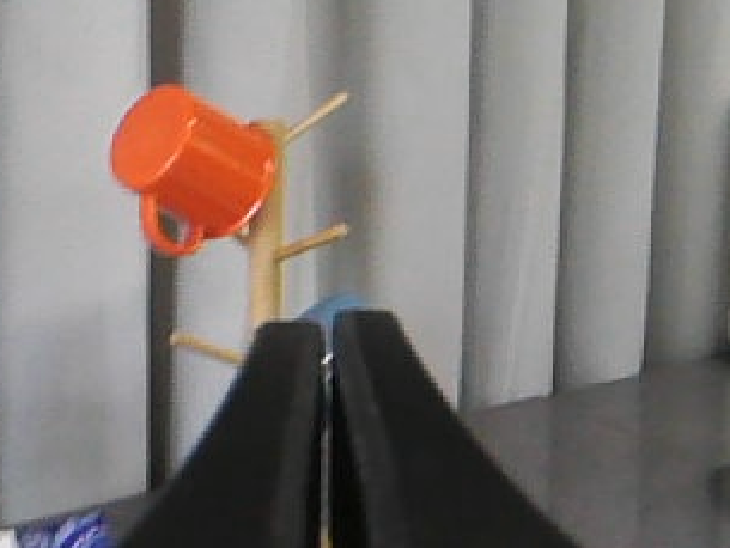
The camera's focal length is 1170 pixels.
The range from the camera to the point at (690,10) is 107 cm.
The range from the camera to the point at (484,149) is 95 cm.
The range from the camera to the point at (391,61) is 86 cm.
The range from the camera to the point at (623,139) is 103 cm.
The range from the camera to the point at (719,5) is 106 cm.
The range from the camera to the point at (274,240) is 70 cm.
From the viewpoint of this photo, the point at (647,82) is 102 cm away.
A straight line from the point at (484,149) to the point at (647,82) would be 18 cm long.
